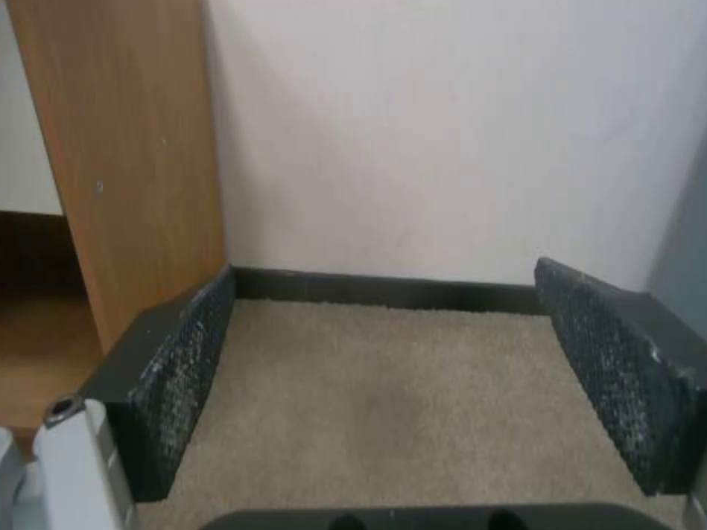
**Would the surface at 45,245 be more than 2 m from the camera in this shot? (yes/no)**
No.

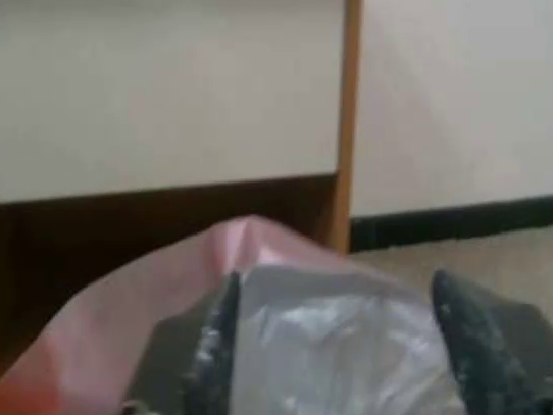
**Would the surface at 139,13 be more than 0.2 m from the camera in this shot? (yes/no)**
Yes.

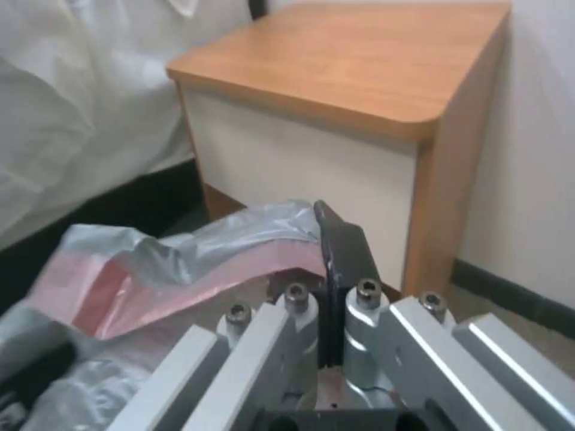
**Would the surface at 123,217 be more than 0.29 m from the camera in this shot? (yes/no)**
Yes.

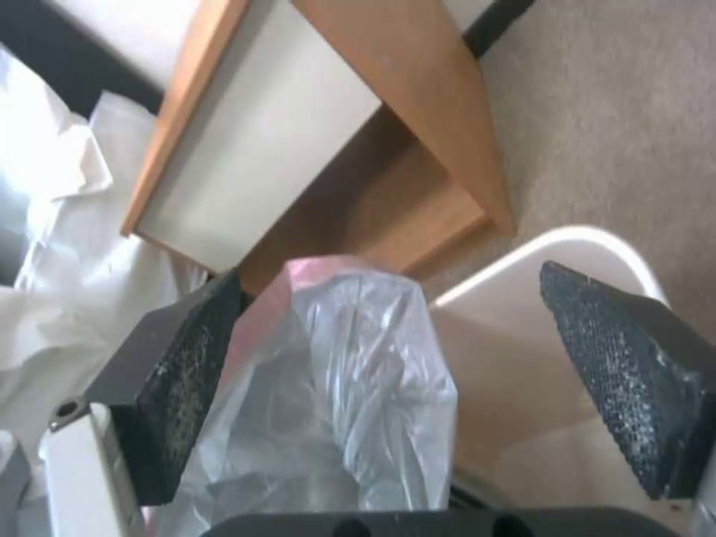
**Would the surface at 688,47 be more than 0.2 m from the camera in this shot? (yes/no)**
Yes.

